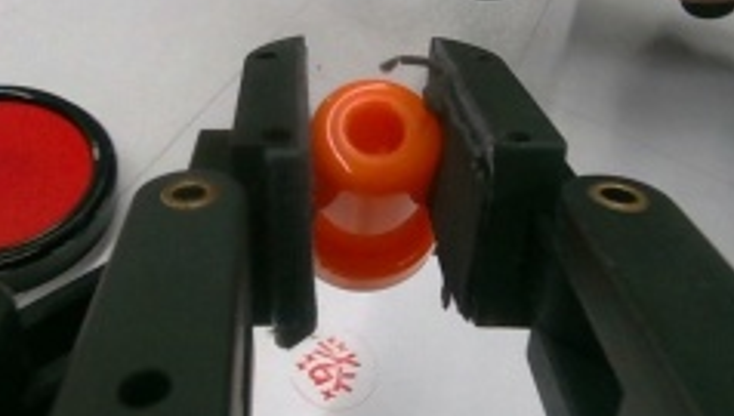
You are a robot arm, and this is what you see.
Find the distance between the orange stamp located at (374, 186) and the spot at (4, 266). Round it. 4 in
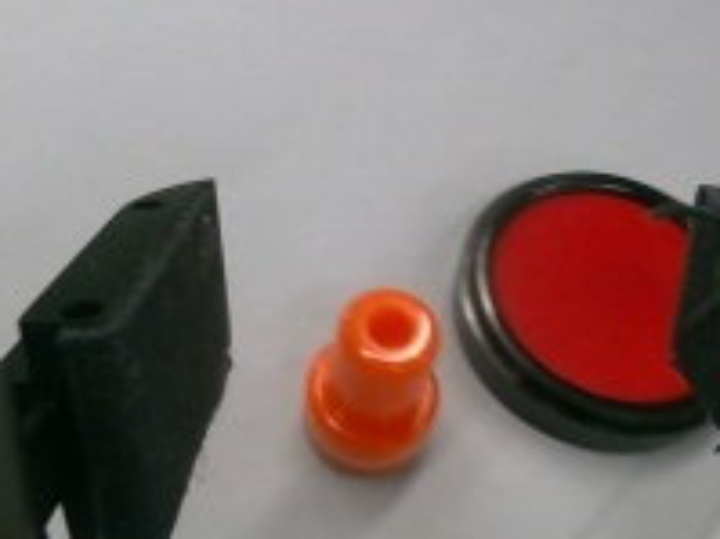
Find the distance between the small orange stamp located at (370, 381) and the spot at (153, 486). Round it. 2 in
